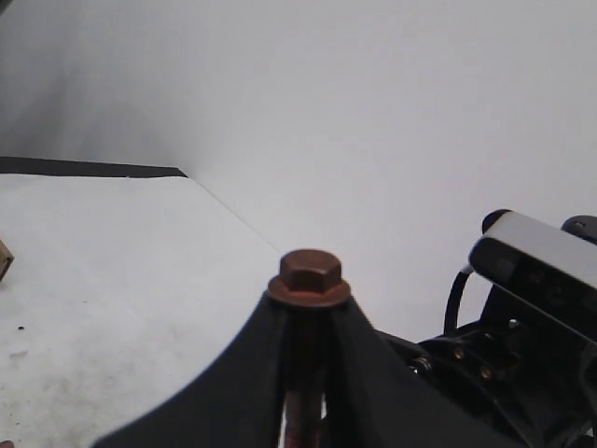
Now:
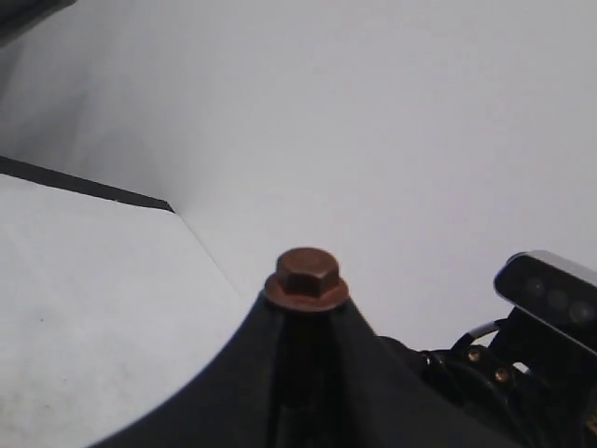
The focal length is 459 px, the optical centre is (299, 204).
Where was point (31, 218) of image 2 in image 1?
[50, 210]
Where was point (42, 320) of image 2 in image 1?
[86, 302]
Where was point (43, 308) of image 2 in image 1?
[84, 290]
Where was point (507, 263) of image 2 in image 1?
moved
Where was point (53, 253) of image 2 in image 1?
[80, 238]
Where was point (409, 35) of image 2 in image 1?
out of view
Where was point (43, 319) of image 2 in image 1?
[87, 301]
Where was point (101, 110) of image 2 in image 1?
[90, 90]
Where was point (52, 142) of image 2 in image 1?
[52, 132]
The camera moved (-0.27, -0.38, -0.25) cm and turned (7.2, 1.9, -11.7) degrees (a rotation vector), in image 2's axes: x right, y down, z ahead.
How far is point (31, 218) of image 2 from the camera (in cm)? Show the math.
In image 1: (50, 210)
Lens distortion: small
With the camera's turn undone = (50, 210) rotated by (-7.2, -1.9, 11.7) degrees = (27, 215)
Disparity in x = 27 − 31 = -4 px, too small to triangulate
Depth ≈ 52.5 cm
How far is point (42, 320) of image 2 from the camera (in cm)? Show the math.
In image 1: (86, 302)
Lens distortion: small
With the camera's turn undone = (86, 302) rotated by (-7.2, -1.9, 11.7) degrees = (38, 316)
Disparity in x = 38 − 42 = -4 px, too small to triangulate
Depth ≈ 42.2 cm
